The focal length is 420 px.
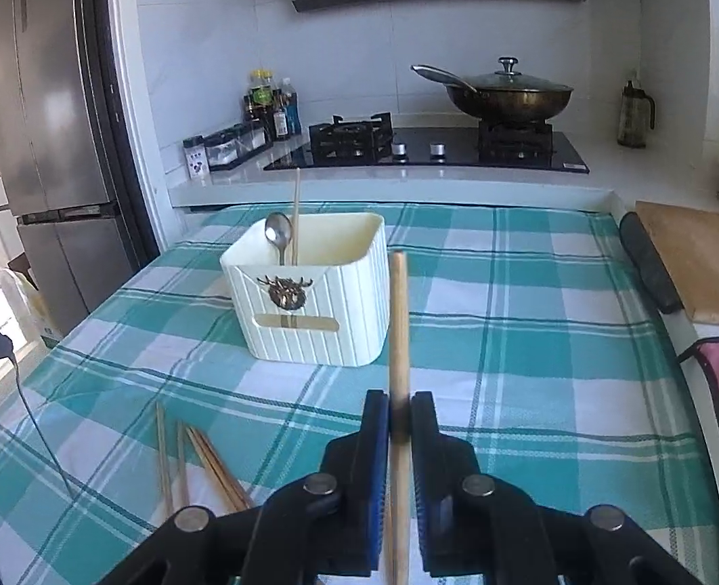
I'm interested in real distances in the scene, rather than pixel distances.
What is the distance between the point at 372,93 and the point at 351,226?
3.191ft

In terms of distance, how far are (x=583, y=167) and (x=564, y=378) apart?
0.587 meters

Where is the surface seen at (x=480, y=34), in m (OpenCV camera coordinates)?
(0.354, -0.795, 1.061)

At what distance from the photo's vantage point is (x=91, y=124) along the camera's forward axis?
2.915ft

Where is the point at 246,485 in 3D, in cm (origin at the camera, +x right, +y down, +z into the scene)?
(-10.3, 16.9, 33.3)

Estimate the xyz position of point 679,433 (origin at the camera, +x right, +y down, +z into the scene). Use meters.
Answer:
(0.294, 0.133, 0.286)

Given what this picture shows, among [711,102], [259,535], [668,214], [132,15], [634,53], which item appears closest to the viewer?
[259,535]

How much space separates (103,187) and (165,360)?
795 mm

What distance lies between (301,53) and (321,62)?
84 millimetres

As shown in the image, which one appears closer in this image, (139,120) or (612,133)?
(139,120)

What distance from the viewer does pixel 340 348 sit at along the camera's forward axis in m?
0.438

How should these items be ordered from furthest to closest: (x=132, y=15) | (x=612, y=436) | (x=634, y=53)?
(x=634, y=53), (x=132, y=15), (x=612, y=436)

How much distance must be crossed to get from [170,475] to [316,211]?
0.611 metres

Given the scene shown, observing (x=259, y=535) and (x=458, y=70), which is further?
(x=458, y=70)

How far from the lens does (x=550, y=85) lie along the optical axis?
2.678ft

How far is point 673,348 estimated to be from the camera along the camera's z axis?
36.8 cm

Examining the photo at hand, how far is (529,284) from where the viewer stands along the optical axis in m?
0.540

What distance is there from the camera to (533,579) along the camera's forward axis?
4.5cm

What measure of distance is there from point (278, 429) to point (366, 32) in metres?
1.247

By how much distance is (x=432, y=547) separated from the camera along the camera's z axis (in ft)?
0.204

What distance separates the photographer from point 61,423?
0.404 m

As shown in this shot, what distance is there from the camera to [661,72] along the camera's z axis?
76.7 centimetres

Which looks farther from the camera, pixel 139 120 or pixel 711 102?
pixel 139 120
